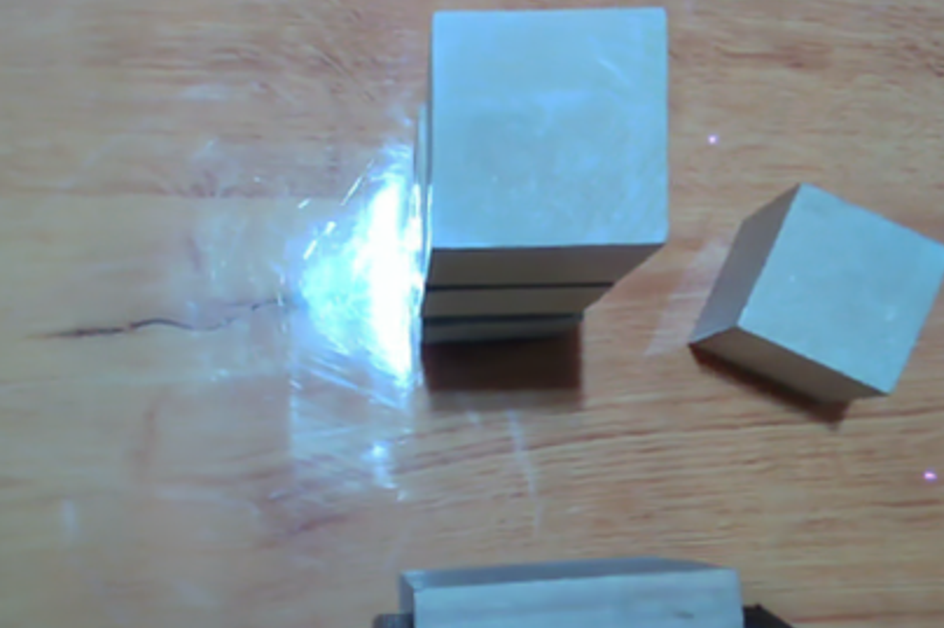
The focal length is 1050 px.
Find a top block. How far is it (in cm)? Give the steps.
Pixel: (545, 148)
Edge pixels: (542, 12), (545, 282)
Size in the image = sqrt((545 - 542)^2 + (282 - 12)^2) = 270 px
Physical size: about 7.1 cm
Distance = focal length * physical size / size in the image = 1050 * 7.1 / 270 = 27.6 cm
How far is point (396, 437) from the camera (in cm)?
43.2
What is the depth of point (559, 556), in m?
0.429
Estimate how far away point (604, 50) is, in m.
0.259
